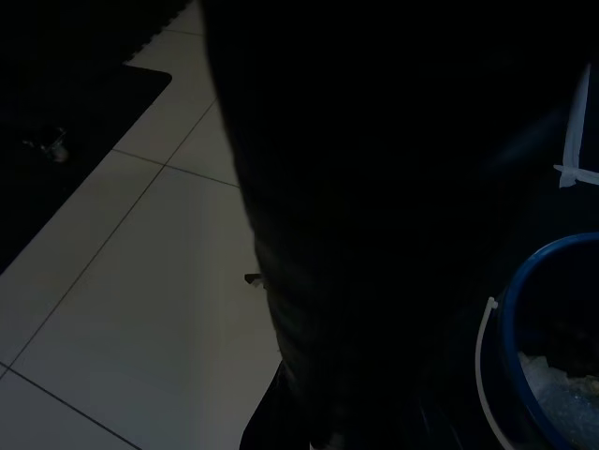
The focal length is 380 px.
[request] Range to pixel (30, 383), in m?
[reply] Close to 0.697 m.
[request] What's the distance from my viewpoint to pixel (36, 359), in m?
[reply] It's about 0.725 m away.
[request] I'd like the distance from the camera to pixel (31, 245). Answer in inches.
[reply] Around 32.2 in.
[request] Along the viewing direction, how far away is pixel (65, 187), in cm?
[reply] Maybe 85.1 cm.
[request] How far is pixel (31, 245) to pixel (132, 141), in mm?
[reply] 316 mm
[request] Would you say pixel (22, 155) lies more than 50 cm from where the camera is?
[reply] yes
